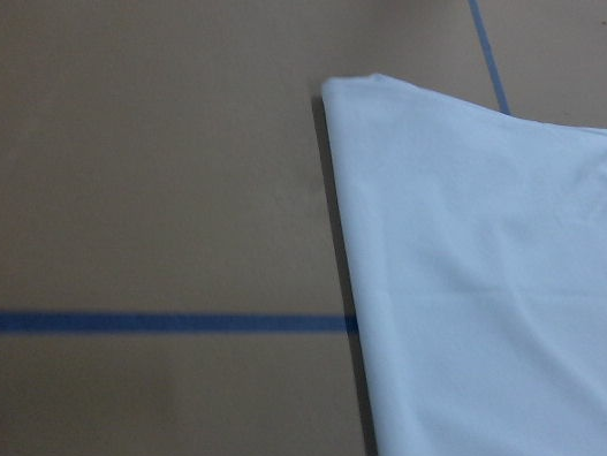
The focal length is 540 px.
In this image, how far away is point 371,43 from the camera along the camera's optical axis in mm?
387

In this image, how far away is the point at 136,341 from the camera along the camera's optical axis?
235mm

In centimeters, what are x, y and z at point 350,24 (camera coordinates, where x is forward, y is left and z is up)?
(38.6, -3.4, 14.6)

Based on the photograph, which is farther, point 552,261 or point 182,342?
point 552,261

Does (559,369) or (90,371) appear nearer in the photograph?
(90,371)

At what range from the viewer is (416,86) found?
1.256ft

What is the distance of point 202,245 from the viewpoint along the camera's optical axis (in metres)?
0.27

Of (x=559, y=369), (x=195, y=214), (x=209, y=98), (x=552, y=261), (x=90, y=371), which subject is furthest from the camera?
(x=552, y=261)

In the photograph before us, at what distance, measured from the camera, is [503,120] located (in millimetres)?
412

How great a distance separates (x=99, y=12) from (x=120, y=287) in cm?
16.3

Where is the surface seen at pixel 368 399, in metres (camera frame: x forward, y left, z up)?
(0.270, -0.033, -0.086)

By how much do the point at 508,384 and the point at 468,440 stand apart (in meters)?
0.05

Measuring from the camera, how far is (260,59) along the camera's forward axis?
1.104ft

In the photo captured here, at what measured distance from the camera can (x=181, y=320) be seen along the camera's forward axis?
0.25 meters

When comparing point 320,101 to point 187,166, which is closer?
point 187,166

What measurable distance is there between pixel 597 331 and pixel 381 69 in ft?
0.76

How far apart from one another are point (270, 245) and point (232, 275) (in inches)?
1.10

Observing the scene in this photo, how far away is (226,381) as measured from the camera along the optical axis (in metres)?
0.24

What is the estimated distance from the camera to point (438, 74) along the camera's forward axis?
0.40 meters

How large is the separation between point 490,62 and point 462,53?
0.03 m

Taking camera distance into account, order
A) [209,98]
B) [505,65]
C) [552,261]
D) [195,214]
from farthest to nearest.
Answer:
1. [505,65]
2. [552,261]
3. [209,98]
4. [195,214]

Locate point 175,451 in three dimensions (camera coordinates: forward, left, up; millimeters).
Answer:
(224, 54, -94)

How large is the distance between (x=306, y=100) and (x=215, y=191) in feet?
0.31
